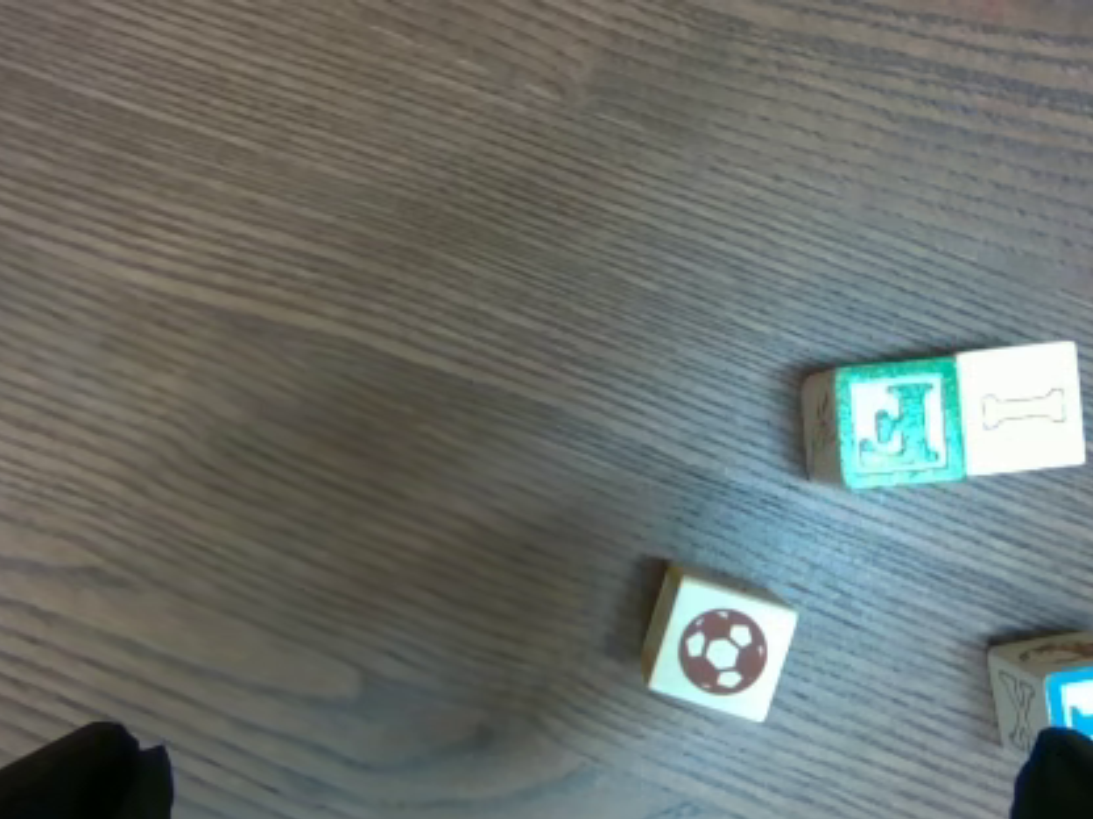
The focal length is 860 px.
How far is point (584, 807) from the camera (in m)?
0.243
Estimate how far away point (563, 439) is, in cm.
24.1
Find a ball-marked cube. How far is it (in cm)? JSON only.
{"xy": [718, 641], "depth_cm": 21.1}
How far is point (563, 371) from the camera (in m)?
0.240
